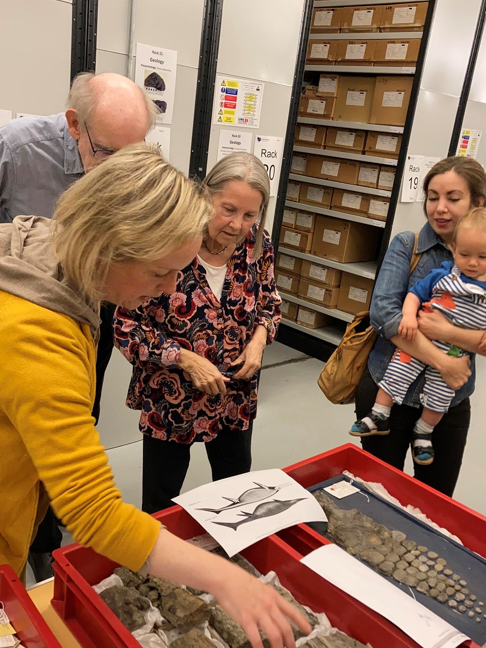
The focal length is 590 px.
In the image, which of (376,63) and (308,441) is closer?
(308,441)

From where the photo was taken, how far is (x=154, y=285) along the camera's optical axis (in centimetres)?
99

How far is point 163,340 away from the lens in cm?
177

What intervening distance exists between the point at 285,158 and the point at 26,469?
9.70 feet

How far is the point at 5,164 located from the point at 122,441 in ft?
5.62

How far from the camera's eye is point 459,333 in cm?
188

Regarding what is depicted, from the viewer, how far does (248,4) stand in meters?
3.06

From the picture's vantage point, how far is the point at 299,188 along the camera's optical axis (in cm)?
490

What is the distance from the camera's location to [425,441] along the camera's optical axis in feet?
6.29

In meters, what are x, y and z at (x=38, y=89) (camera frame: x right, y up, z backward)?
(-0.82, 0.95, -2.41)

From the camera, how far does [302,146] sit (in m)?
4.79

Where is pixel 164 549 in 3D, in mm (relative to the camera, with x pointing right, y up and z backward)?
(-119, -344, -892)

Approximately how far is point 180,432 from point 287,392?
2326 mm

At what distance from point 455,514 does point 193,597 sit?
0.74m

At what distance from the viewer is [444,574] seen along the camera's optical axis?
131 centimetres

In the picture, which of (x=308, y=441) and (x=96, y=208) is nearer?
(x=96, y=208)

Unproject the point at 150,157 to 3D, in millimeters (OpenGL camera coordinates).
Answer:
(-145, 261, -936)

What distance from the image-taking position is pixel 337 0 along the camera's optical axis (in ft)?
14.5

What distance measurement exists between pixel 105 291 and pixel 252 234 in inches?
39.8

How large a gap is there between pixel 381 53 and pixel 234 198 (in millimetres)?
3016

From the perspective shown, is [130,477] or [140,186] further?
[130,477]

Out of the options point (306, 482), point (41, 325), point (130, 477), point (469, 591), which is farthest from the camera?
point (130, 477)

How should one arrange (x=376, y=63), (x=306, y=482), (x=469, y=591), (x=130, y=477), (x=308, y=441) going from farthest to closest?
1. (x=376, y=63)
2. (x=308, y=441)
3. (x=130, y=477)
4. (x=306, y=482)
5. (x=469, y=591)
